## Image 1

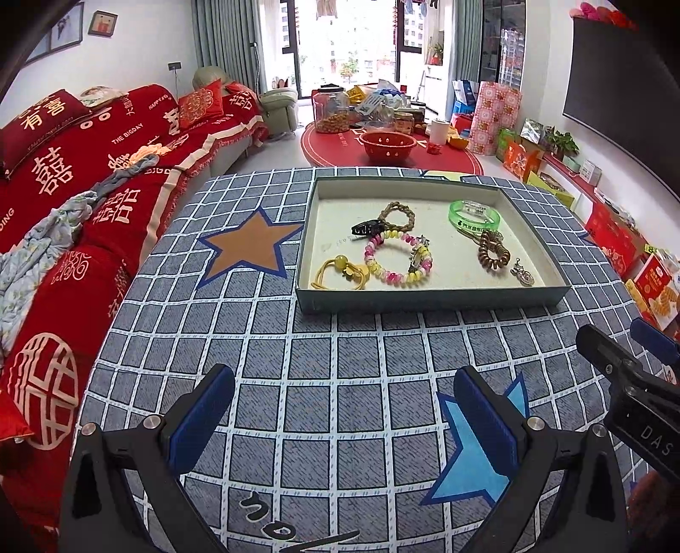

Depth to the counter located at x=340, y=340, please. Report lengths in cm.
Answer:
21.7 cm.
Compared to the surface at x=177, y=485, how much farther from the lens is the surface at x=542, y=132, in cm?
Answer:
150.9 cm.
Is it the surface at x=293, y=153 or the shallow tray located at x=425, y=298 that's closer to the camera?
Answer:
The shallow tray located at x=425, y=298.
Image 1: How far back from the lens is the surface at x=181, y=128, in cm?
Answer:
144.7 cm.
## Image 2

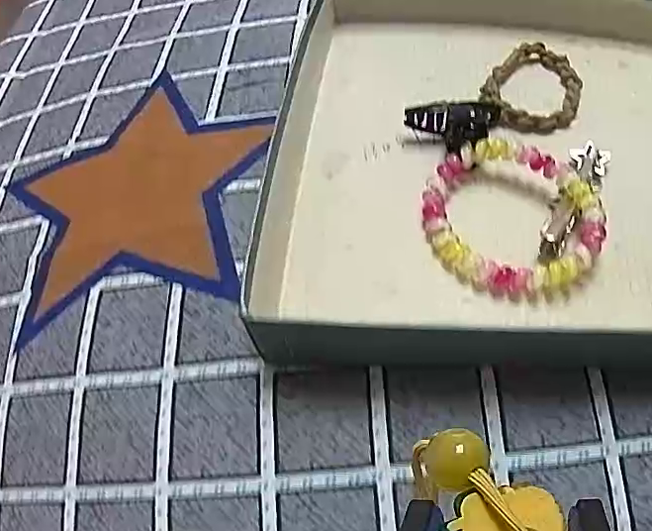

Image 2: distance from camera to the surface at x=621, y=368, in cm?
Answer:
19.7 cm.
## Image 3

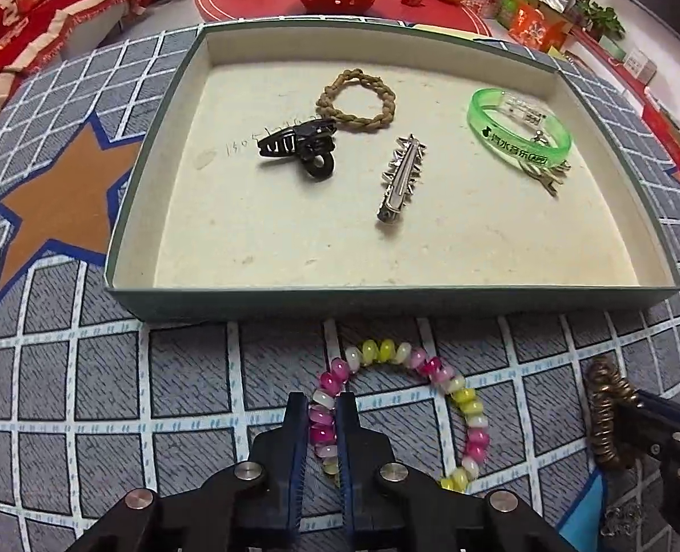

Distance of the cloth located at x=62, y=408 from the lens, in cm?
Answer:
10.9 cm.
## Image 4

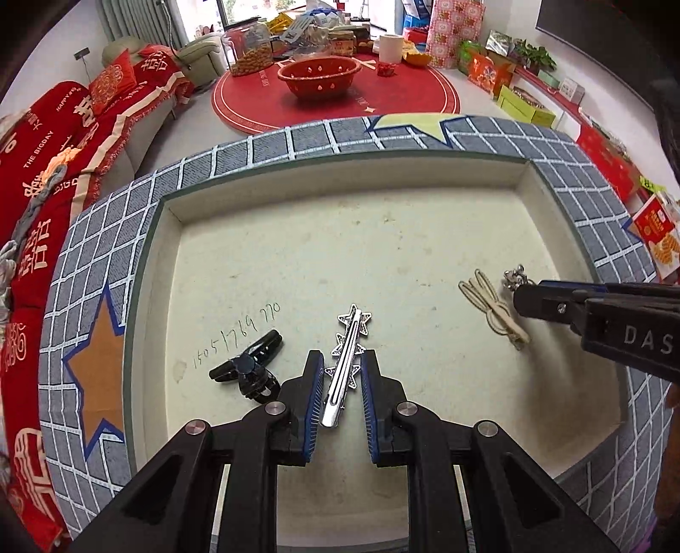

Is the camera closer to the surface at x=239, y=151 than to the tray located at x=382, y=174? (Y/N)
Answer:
N.
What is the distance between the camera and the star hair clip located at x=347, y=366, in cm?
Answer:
12.5 cm.
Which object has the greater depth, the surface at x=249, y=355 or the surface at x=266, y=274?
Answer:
The surface at x=266, y=274.
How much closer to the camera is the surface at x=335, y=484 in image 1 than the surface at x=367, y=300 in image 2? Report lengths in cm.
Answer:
8.2 cm.
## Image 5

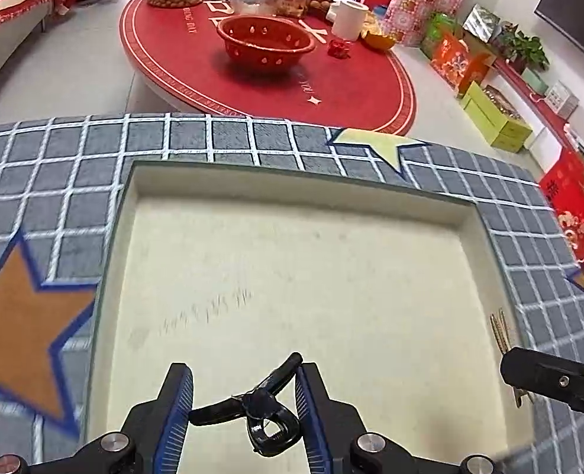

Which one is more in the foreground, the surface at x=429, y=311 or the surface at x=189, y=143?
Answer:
The surface at x=429, y=311.
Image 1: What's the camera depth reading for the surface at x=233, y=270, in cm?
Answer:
27.6 cm.
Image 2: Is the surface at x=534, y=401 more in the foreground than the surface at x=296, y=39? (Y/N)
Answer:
Y.
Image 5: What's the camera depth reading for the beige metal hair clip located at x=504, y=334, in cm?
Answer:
24.9 cm.
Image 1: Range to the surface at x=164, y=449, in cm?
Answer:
5.3 cm.
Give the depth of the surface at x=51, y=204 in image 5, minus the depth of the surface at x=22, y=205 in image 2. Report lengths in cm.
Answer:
-4.8 cm.
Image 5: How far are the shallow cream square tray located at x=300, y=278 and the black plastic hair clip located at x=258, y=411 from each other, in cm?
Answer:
14.0 cm.
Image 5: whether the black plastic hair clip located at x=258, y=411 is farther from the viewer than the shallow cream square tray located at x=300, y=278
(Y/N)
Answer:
N.
